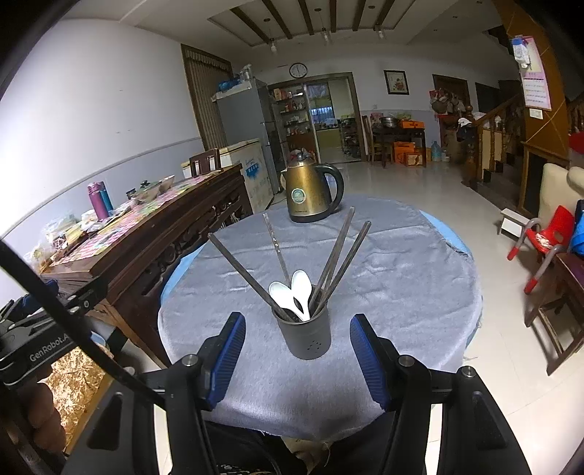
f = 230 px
The z-distance from the camera to pixel <348, 72> is 335 centimeters.
The z-distance from the camera to pixel <312, 80> is 359 centimeters.
The z-distance from the camera to pixel <469, 131> is 196 centimeters.
The z-distance from the camera to pixel <306, 217> is 76 centimeters.
The z-distance from the camera to pixel <396, 224> is 64 centimeters.
The z-distance from the camera to pixel <184, 210> is 73 centimeters.
From pixel <469, 131> to pixel <346, 184> it is 203 centimeters.
